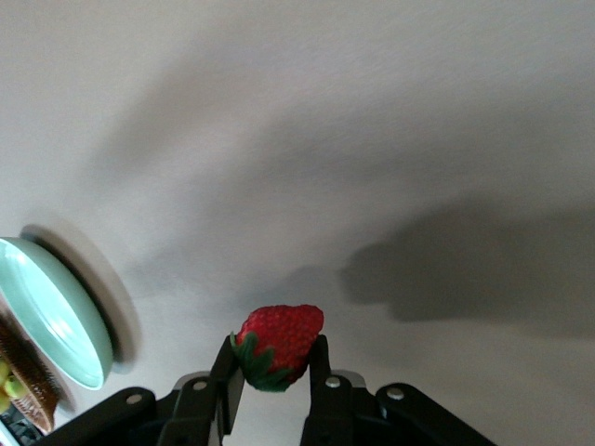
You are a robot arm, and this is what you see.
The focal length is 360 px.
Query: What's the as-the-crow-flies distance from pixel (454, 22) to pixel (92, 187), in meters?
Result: Roughly 0.271 meters
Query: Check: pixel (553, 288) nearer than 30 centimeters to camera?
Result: Yes
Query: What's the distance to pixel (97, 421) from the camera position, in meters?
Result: Roughly 0.098 meters
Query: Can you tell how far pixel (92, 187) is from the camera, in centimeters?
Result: Roughly 28.0 centimeters
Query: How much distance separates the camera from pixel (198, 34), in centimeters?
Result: Roughly 17.2 centimeters
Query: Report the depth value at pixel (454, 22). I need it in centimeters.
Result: Roughly 11.9 centimeters
